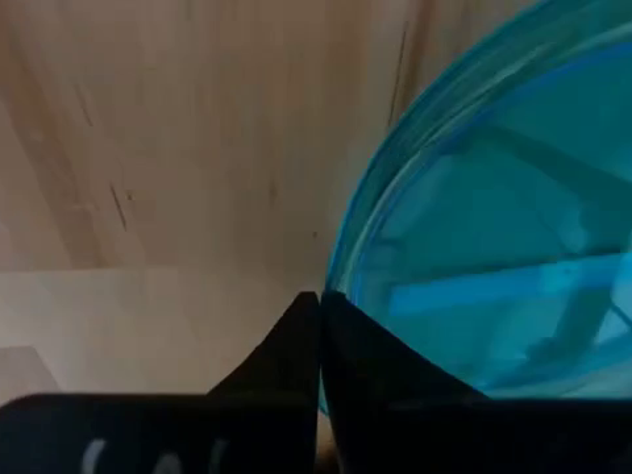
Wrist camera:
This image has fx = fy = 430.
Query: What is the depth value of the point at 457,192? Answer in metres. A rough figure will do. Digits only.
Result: 0.11
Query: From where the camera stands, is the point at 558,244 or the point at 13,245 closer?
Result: point at 13,245
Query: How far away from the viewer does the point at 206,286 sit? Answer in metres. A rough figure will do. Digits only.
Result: 0.12
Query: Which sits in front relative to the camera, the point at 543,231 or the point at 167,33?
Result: point at 167,33
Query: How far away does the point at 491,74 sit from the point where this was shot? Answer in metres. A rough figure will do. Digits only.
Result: 0.09
